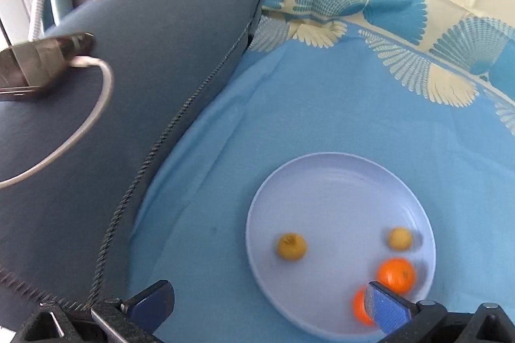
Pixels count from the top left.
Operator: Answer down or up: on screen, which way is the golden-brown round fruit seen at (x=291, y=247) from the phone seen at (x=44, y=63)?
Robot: down
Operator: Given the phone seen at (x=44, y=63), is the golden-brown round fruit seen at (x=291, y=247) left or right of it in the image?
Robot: right
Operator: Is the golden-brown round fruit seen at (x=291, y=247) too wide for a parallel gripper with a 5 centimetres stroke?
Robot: no
